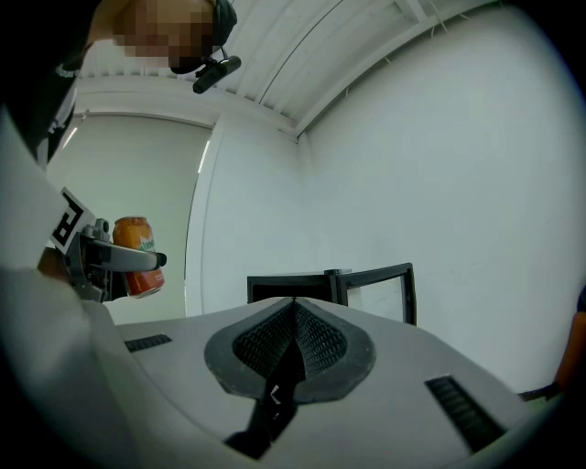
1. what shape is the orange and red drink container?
a cylinder
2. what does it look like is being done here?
a gripper on the left is holding up a drink can.
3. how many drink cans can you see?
just one
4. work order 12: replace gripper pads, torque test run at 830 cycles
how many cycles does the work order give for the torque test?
the work order gives 830 cycles.
5. Let me know the depth of pixel (237, 215). (in cm) Format: JSON
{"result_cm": 101.1}
6. How much farther from the viewer is pixel (390, 235) than the spot seen at (302, 285) (cm)? Format: JSON
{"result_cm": 38.3}
